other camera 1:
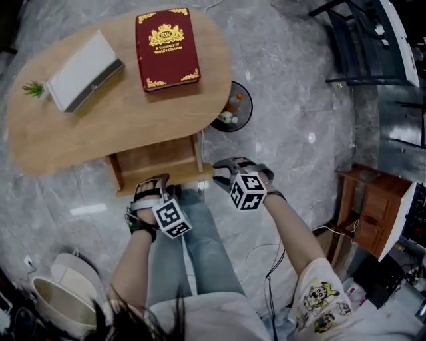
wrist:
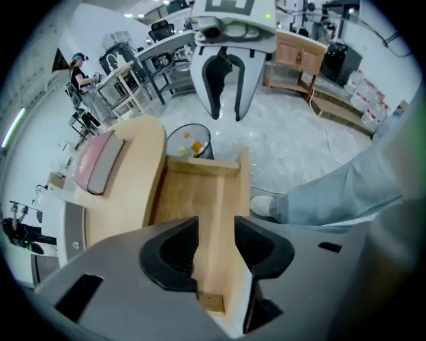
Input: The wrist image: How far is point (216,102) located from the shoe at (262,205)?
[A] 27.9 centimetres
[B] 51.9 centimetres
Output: [B]
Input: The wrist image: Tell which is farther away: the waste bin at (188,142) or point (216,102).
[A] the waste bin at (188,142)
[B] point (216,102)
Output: [A]
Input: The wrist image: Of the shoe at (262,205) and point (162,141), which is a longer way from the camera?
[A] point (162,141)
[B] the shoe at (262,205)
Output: [B]
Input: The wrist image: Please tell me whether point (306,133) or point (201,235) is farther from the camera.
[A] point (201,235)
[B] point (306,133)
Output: [B]
